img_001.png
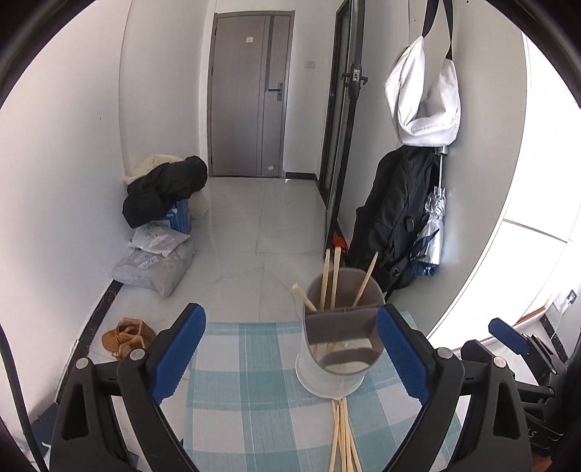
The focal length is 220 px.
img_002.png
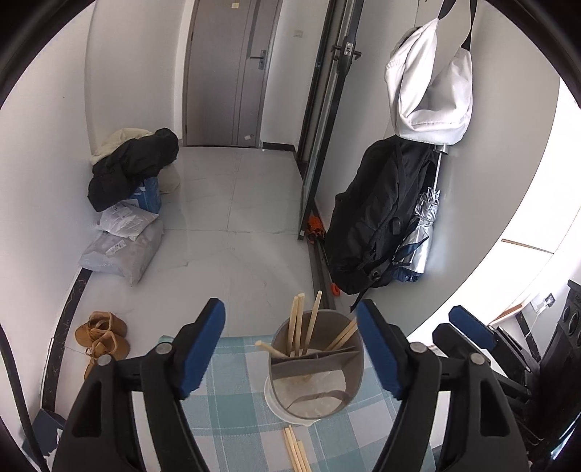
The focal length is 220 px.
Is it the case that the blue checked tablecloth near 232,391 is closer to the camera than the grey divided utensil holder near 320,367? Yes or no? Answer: No
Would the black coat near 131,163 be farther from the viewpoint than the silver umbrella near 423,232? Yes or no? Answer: Yes
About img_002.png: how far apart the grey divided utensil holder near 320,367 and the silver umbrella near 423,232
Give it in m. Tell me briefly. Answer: Best guess: 0.362 m.
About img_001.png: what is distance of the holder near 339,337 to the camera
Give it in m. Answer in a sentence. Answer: It's roughly 0.295 m from the lens.
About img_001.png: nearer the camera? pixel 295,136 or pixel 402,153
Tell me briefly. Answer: Closer: pixel 402,153
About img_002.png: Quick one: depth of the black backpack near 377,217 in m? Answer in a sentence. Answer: It's about 0.461 m away.
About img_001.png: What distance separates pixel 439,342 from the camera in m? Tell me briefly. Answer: About 0.564 m from the camera.
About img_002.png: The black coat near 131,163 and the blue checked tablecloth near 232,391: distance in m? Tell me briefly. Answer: Close to 0.992 m.
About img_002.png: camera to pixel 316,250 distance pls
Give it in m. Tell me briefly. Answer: Depth: 1.167 m.
